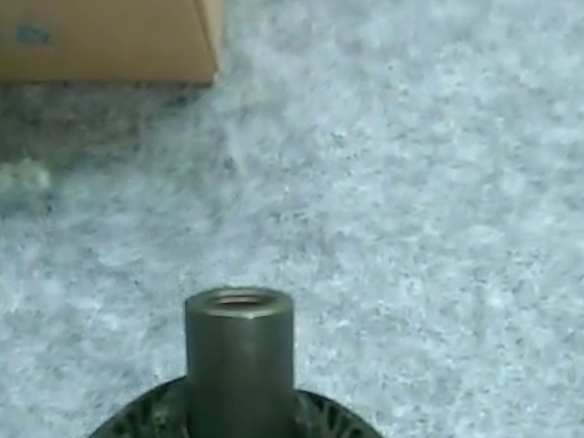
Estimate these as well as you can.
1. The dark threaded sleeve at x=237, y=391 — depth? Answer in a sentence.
Seen from the camera, the dark threaded sleeve at x=237, y=391 lies at a depth of 107 millimeters.
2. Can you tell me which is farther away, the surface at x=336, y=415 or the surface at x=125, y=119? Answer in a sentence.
Of the two, the surface at x=336, y=415 and the surface at x=125, y=119, the farther is the surface at x=125, y=119.
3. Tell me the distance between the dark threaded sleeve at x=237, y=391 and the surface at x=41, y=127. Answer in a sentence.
Between the dark threaded sleeve at x=237, y=391 and the surface at x=41, y=127, the distance is 101 millimeters.
